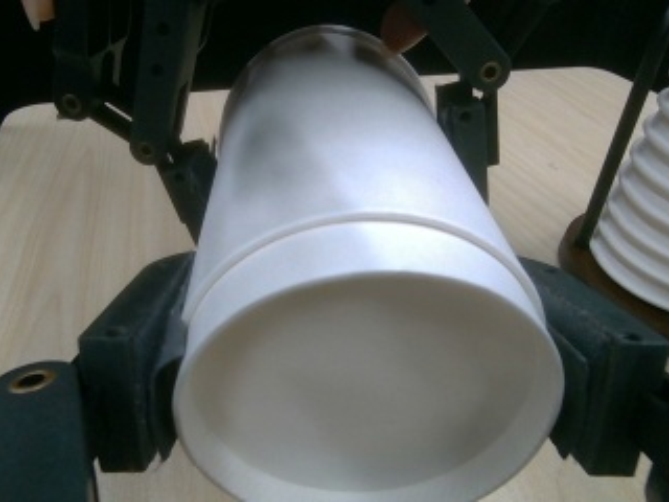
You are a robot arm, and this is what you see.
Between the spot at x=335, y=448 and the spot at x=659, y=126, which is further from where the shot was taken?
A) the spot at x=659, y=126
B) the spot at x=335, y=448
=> A) the spot at x=659, y=126
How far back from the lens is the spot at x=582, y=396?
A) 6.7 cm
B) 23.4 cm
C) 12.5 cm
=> A) 6.7 cm
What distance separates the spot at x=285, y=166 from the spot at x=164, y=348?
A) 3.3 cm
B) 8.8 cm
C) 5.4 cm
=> A) 3.3 cm
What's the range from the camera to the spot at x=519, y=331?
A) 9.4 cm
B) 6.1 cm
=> B) 6.1 cm
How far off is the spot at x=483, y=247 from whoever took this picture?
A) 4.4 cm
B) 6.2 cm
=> B) 6.2 cm
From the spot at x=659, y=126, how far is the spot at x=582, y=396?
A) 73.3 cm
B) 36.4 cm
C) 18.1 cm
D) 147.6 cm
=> C) 18.1 cm
